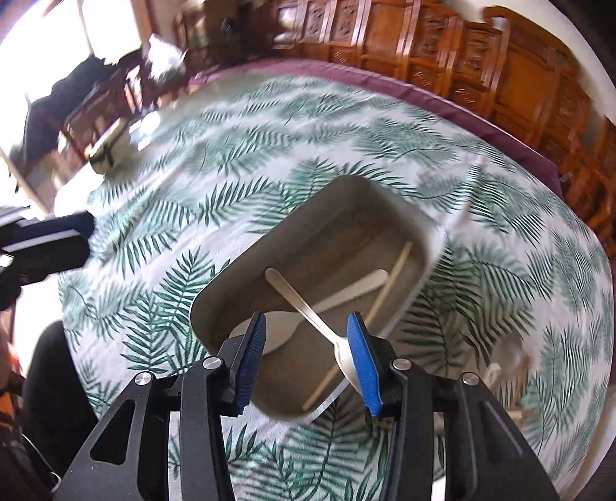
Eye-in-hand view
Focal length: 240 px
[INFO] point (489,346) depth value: 7.0 inches
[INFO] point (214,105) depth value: 19.0 inches
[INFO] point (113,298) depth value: 8.8 inches
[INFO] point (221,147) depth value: 14.1 inches
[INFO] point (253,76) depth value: 23.3 inches
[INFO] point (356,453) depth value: 5.7 inches
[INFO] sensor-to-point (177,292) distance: 8.9 inches
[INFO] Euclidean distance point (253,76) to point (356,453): 35.7 inches
